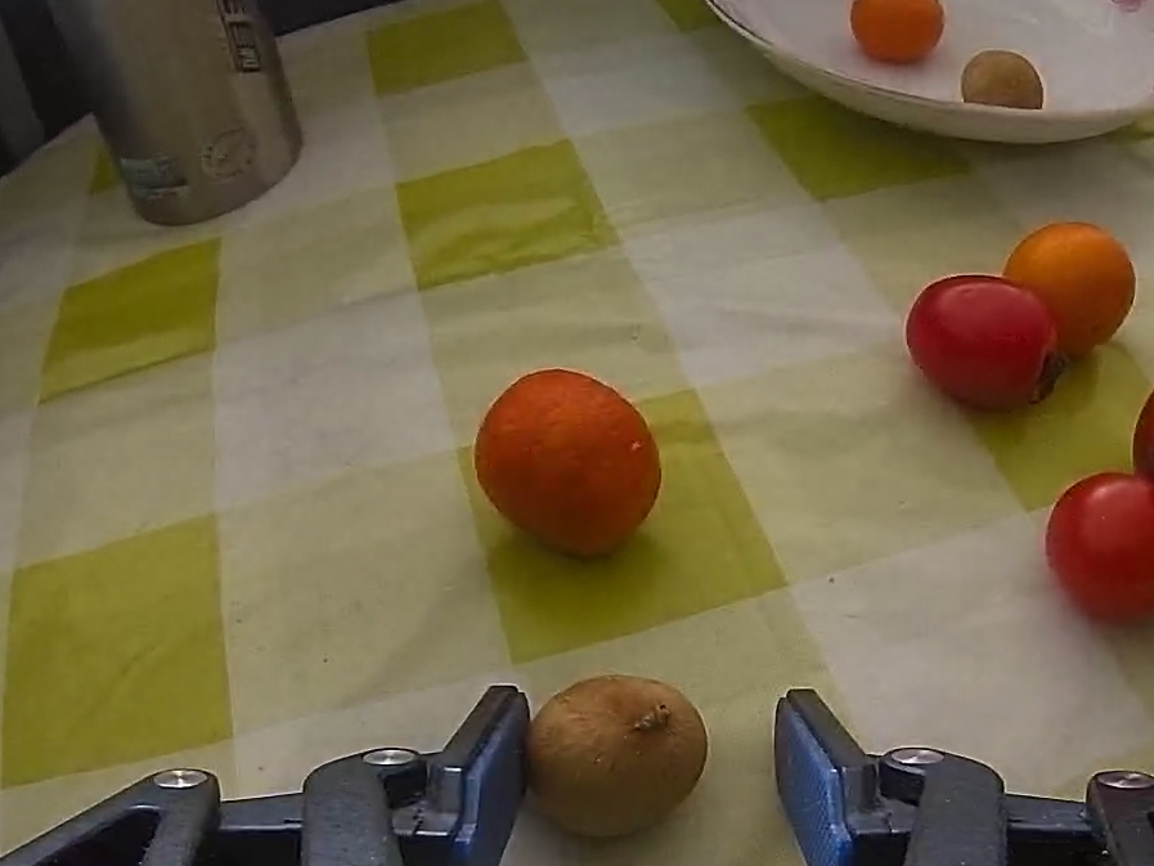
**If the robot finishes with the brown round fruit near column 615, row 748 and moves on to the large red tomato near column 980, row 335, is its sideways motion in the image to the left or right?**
Right.

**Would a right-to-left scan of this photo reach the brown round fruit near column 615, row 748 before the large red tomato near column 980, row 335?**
No.

